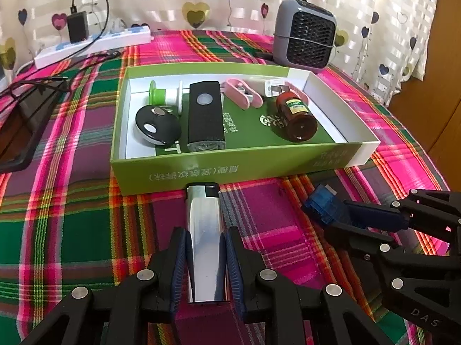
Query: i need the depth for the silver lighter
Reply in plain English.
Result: It's about 11.8 cm away.
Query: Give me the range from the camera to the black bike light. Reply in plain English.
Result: Roughly 16.0 cm.
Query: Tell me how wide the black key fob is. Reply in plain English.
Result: Something like 3.7 cm.
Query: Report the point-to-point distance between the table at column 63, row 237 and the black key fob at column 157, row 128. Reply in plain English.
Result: Roughly 10.6 cm in a straight line.
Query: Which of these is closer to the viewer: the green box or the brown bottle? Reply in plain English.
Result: That would be the green box.
